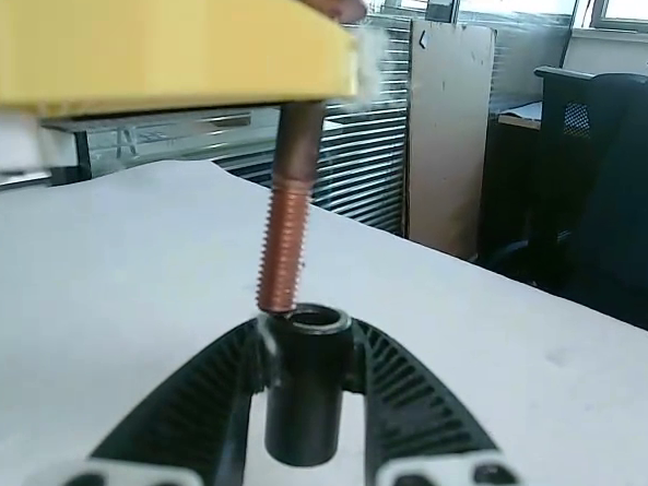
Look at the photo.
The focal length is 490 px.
Q1. How far is pixel (x=128, y=395) from me, looking through this camera?
A1. From the viewpoint of this photo, pixel (x=128, y=395) is 32.2 cm away.

Q2. Depth estimate for pixel (x=344, y=481), please.
A2. The estimated depth of pixel (x=344, y=481) from the camera is 26.6 cm.

Q3. Along the viewing direction, how far away is the black sleeve at (x=306, y=395)?
A3. Measured from the camera, the black sleeve at (x=306, y=395) is 12.0 cm away.

Q4. Which is further off, pixel (x=639, y=120) or pixel (x=292, y=116)?
A4. Of pixel (x=639, y=120) and pixel (x=292, y=116), the one farther from the camera is pixel (x=639, y=120).

